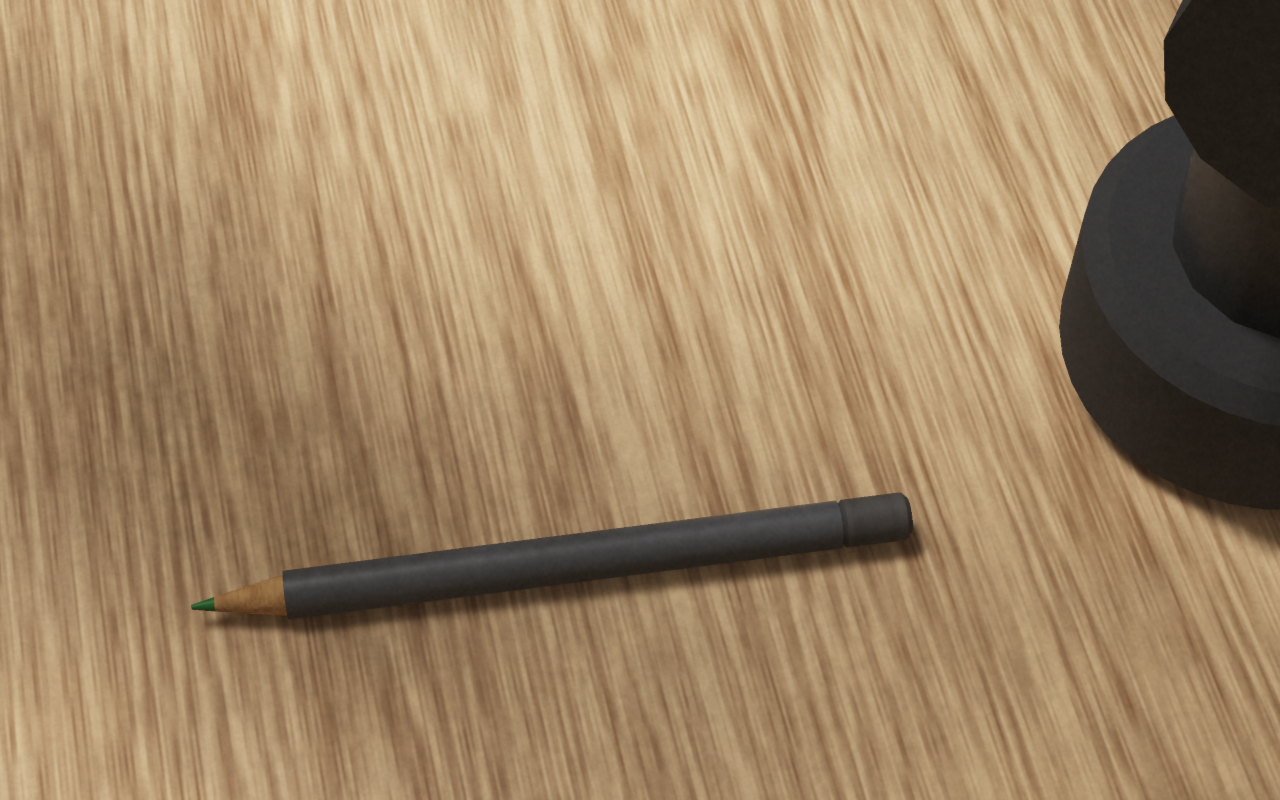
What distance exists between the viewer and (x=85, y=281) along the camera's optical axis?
457mm

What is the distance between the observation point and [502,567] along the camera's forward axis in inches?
16.26

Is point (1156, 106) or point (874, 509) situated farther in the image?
point (1156, 106)

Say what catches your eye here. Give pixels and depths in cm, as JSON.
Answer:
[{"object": "pen", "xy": [572, 558], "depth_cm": 41.4}]

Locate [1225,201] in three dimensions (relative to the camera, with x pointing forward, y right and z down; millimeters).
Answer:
(393, 98, -33)

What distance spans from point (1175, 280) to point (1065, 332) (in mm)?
31

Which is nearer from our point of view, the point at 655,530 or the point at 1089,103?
the point at 655,530

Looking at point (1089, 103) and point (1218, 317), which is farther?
point (1089, 103)

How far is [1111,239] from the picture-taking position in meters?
0.42

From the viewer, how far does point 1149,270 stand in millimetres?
416

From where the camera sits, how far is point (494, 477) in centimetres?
43.3

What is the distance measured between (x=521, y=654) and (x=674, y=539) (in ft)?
0.11

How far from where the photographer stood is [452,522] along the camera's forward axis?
427 millimetres

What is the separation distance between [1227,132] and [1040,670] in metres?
0.10

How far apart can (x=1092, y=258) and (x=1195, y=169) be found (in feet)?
0.09

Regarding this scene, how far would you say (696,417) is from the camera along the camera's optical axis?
440 mm

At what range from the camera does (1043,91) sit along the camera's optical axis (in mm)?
485

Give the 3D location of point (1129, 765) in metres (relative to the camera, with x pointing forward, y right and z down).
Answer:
(0.402, 0.084, 0.063)
